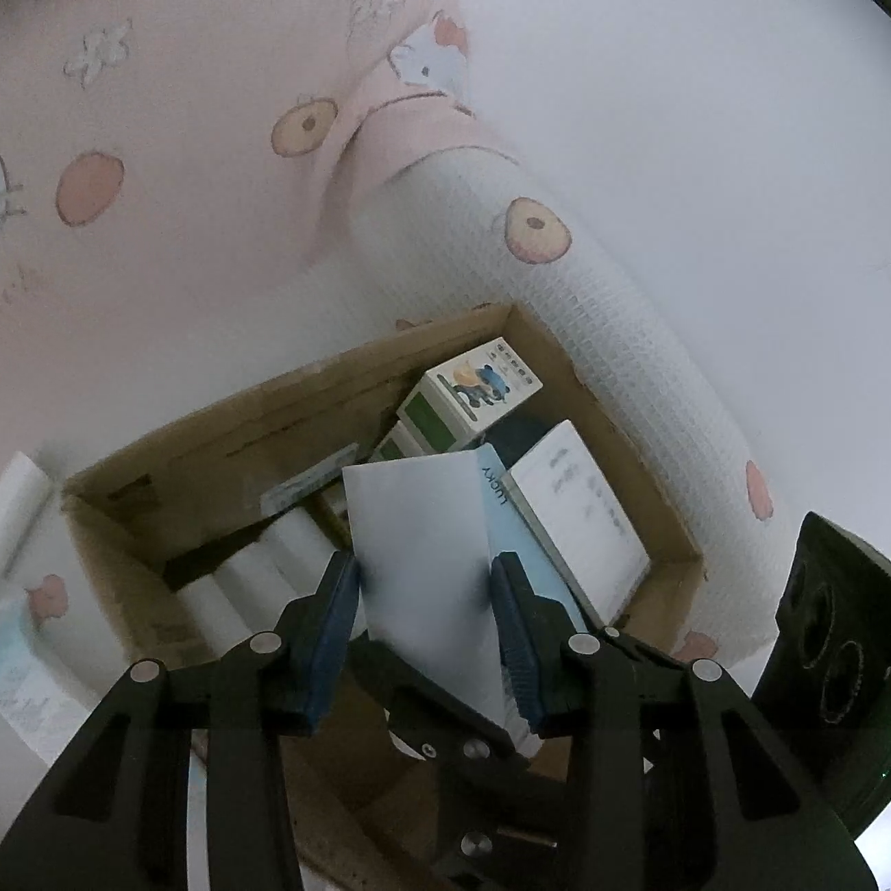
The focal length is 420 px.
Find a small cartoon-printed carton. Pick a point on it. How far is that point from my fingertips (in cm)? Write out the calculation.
Where the fingertips would meet: at (431, 564), depth ≈ 13.1 cm
Small cartoon-printed carton: at (471, 391), depth ≈ 24.3 cm
Ahead = object depth − fingertip depth = 24.3 − 13.1 = 11.2 cm
Right of the fingertips ≈ 2.4 cm
Down from the fingertips ≈ -7.2 cm
Distance = √(ahead² + right² + down²) = √(11.2² + 2.4² + (-7.2)²) = 13.5 cm
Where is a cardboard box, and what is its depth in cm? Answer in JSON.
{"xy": [205, 478], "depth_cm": 17.0}
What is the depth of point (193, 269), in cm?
32.9
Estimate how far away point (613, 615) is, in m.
0.246
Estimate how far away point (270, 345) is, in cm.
37.7
